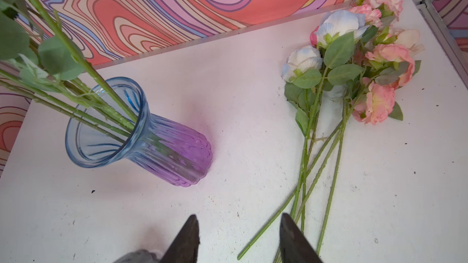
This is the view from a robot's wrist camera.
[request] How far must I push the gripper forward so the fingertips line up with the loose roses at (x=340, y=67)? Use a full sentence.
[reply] Along where the gripper points, the separation between its tips and the loose roses at (x=340, y=67) is 0.265 m.
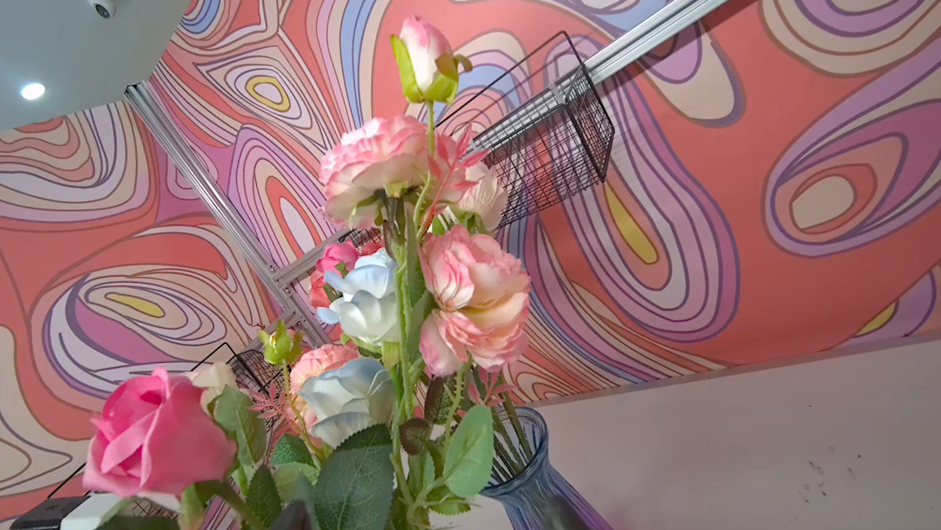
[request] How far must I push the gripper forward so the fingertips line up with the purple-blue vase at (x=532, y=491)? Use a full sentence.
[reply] Along where the gripper points, the separation between its tips and the purple-blue vase at (x=532, y=491) is 0.211 m.
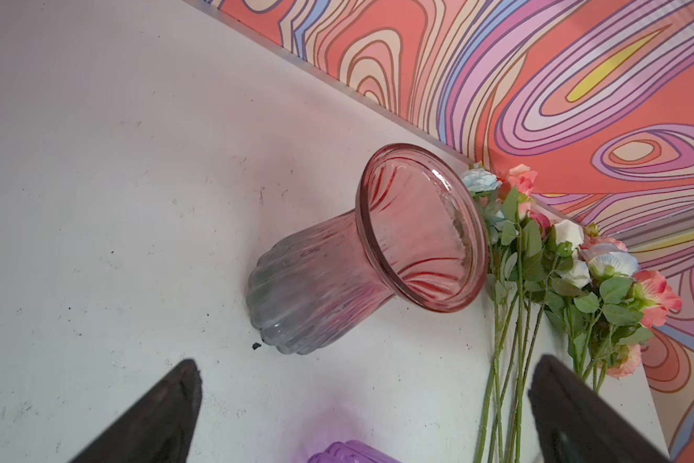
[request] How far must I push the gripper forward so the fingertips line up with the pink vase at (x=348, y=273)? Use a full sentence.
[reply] Along where the gripper points, the separation between its tips and the pink vase at (x=348, y=273) is 0.119 m.
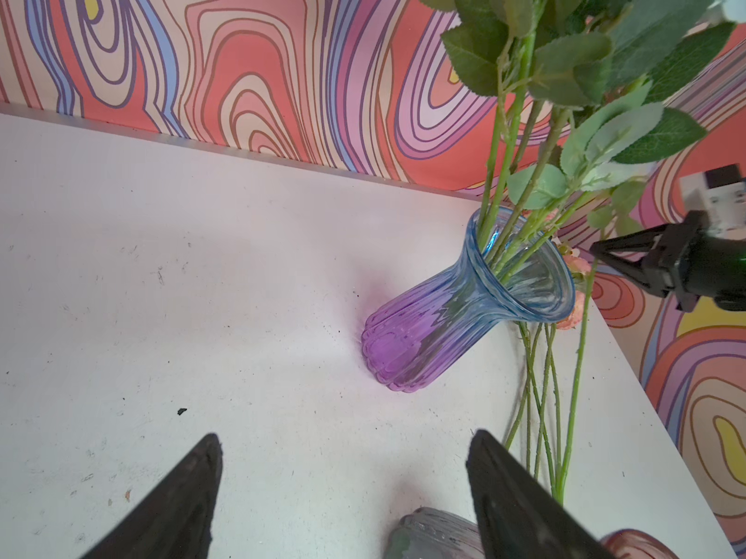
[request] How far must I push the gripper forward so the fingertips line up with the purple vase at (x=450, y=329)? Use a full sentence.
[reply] Along where the gripper points, the separation between its tips and the purple vase at (x=450, y=329) is 0.179 m.
